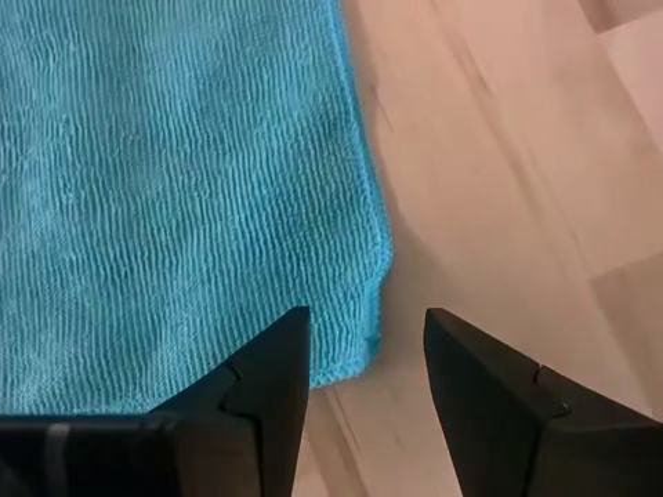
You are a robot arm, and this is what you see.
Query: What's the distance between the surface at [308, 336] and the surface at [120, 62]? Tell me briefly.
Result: About 4.7 inches apart.
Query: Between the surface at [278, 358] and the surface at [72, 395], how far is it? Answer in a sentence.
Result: It's about 3.7 inches.
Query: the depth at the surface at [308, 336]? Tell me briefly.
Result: About 3.9 inches from the camera.
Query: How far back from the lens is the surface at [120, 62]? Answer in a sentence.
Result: I'd estimate 6.0 inches.
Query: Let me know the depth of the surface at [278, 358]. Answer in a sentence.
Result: It's 3.0 inches away.
